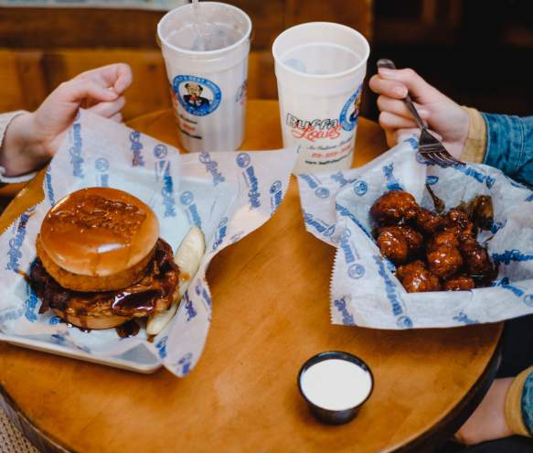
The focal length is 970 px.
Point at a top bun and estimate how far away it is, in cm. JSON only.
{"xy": [99, 231], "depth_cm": 89.4}
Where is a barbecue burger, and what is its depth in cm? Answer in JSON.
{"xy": [103, 261], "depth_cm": 87.9}
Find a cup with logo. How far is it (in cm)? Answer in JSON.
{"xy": [320, 91], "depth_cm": 96.7}
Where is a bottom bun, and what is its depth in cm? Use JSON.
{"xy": [92, 320], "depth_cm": 89.3}
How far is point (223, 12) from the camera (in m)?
1.05
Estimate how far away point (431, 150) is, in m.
0.99
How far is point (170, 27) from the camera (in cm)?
104.4
